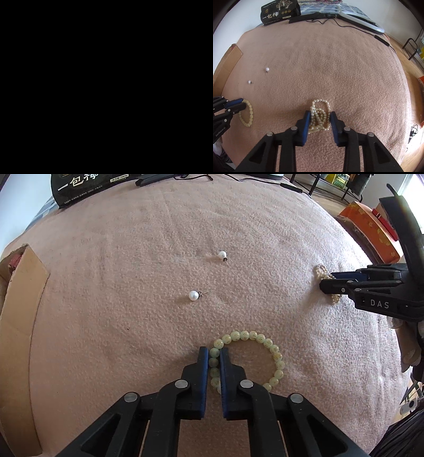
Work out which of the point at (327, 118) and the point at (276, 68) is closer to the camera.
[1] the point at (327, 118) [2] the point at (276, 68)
1
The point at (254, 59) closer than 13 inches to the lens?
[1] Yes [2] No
1
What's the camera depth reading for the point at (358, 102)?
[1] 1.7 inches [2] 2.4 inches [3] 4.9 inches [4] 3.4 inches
3
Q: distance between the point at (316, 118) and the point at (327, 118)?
0.7 inches.
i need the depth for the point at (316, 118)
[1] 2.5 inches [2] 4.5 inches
2
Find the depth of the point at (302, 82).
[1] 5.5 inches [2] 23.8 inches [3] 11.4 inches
1
